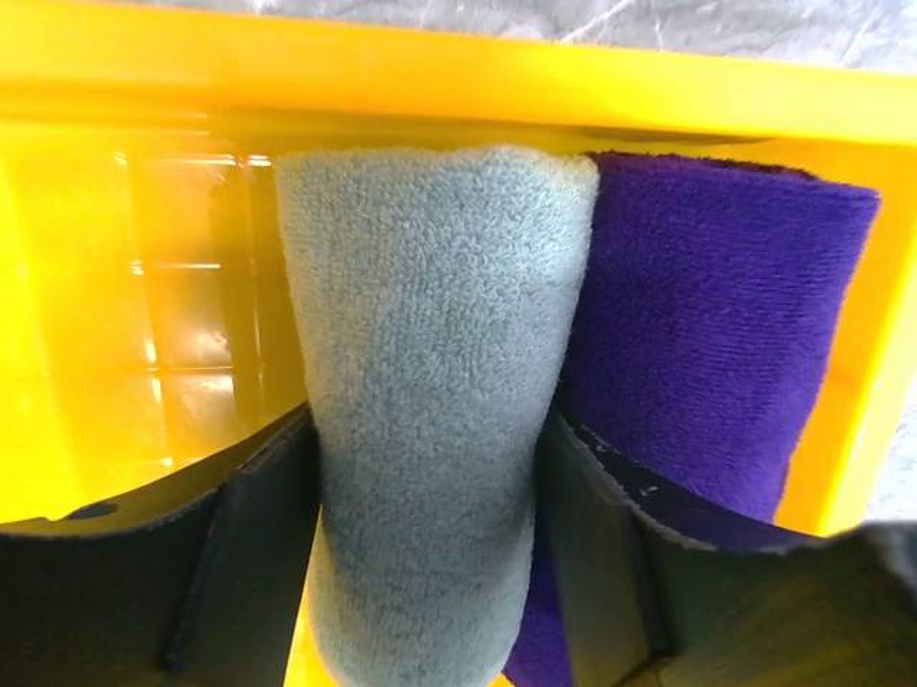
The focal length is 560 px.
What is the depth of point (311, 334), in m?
0.109
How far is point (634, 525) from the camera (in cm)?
7.3
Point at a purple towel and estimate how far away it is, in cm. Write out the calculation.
Position in the image: (724, 261)
Edges: (585, 280), (826, 358)
Span in pixels = sqrt((826 - 585)^2 + (358 - 280)^2) = 253 px
Actual span: about 5.1 cm
Distance from the camera = focal length * actual span / span in pixels = 560 * 5.1 / 253 = 11.3 cm
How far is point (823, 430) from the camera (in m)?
0.136
